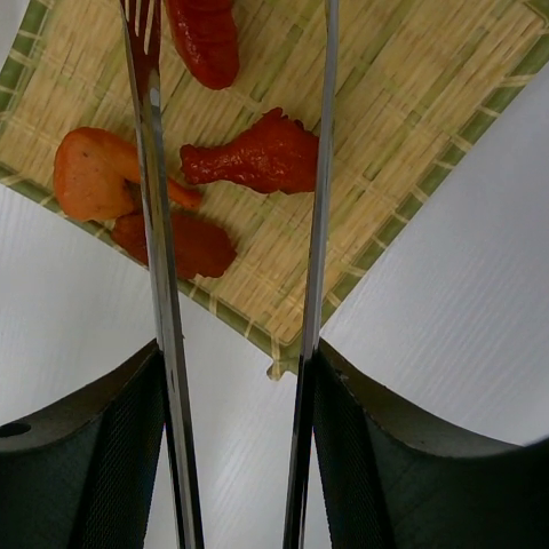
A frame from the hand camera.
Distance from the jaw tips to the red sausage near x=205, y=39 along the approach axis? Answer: About 12.1 centimeters.
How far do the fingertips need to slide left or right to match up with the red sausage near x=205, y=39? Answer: Close to 1.4 centimeters to the left.
